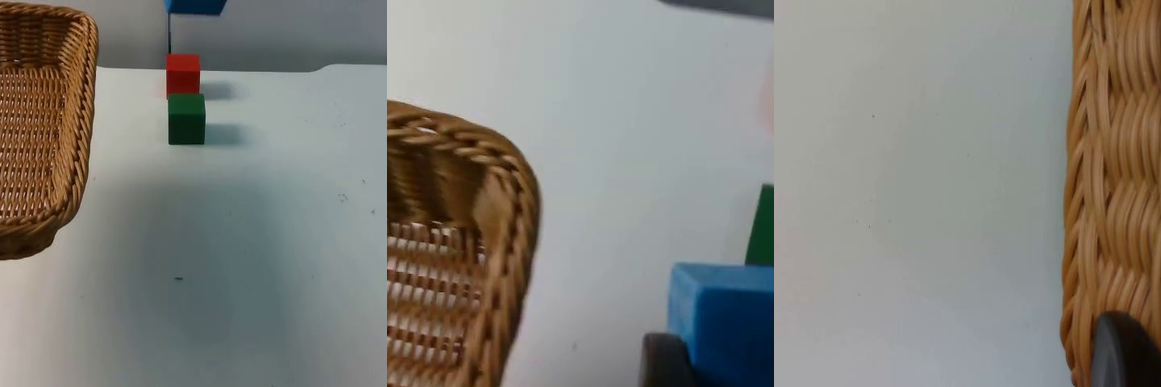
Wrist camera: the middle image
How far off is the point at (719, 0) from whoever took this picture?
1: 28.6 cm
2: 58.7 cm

2

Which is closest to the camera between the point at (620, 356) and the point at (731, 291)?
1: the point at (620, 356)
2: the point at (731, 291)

2

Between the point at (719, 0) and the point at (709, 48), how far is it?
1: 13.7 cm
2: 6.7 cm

1

